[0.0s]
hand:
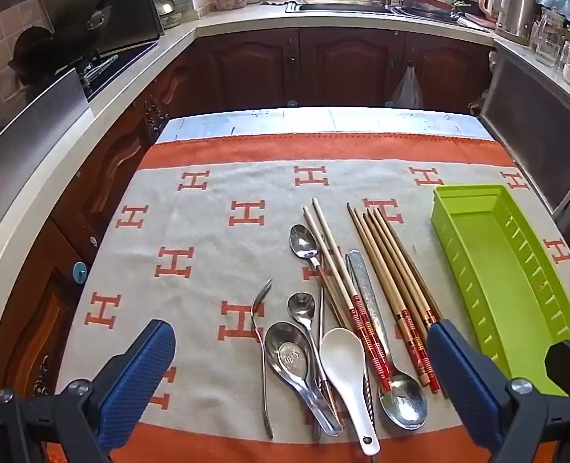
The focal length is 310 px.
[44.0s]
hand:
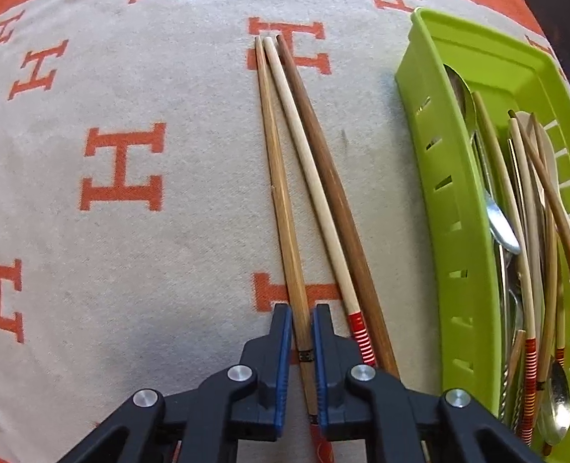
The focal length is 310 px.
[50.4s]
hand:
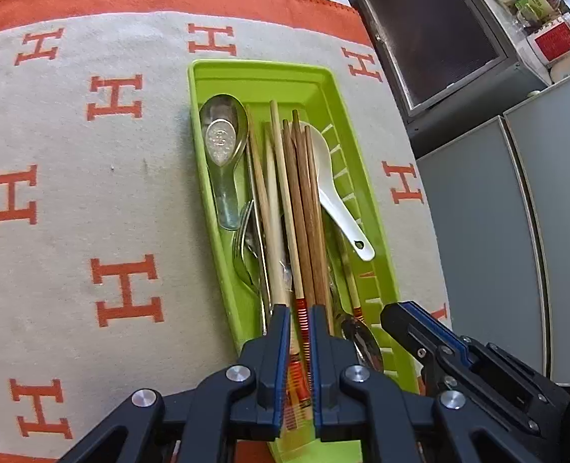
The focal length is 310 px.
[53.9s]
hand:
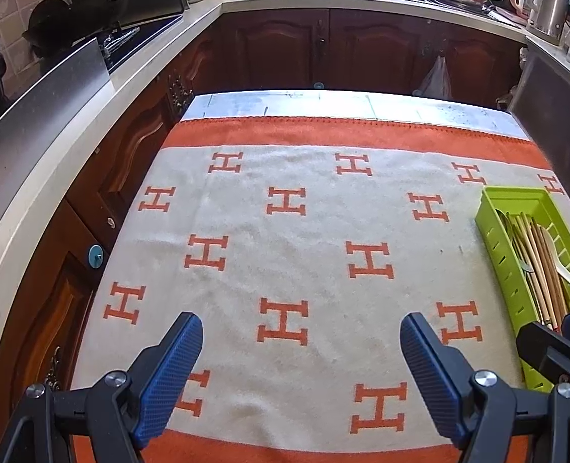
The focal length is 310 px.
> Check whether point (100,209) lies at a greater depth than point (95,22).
No
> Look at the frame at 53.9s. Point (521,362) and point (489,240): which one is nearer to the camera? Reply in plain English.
Comparing how far point (521,362) and point (489,240) are from the camera, the nearer is point (521,362).
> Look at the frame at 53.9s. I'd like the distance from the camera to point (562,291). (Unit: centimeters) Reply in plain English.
Looking through the camera, point (562,291) is about 24.0 centimetres away.
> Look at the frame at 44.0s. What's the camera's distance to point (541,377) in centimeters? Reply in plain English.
The distance between the lens and point (541,377) is 11.3 centimetres.
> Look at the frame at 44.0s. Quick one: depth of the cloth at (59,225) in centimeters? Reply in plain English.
The camera sees the cloth at (59,225) at a depth of 12.6 centimetres.
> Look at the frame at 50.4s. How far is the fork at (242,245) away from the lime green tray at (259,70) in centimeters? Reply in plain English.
A string stretched from the fork at (242,245) to the lime green tray at (259,70) would measure 13.1 centimetres.
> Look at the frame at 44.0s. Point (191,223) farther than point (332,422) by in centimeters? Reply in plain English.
Point (191,223) is more remote from the camera than point (332,422) by 6.7 centimetres.
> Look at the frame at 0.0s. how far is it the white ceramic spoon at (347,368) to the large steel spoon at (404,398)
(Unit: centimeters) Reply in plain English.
Straight-line distance, the white ceramic spoon at (347,368) to the large steel spoon at (404,398): 6.0 centimetres.
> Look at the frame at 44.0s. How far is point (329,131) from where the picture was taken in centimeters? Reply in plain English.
Measured from the camera, point (329,131) is 14.5 centimetres away.
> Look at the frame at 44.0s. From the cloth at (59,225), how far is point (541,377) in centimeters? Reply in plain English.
Straight-line distance, the cloth at (59,225) to point (541,377): 26.9 centimetres.
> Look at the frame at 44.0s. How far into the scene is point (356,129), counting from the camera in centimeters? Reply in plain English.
The range from the camera to point (356,129) is 14.7 centimetres.
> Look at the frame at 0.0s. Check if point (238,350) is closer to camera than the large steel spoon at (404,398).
No
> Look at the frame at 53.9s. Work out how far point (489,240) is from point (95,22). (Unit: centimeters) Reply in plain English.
The 3D distance between point (489,240) and point (95,22) comes to 87.6 centimetres.
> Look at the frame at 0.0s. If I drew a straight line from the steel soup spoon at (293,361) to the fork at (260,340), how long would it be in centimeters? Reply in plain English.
distance from the steel soup spoon at (293,361) to the fork at (260,340) is roughly 3.7 centimetres
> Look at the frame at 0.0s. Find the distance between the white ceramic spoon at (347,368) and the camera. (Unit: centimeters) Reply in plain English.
The distance between the camera and the white ceramic spoon at (347,368) comes out to 25.6 centimetres.
